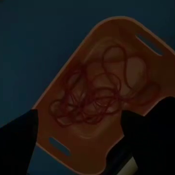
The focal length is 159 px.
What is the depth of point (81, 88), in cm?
20.2
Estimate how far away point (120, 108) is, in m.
0.20
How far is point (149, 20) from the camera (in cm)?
18.3
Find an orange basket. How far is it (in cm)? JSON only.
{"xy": [172, 65], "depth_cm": 14.6}
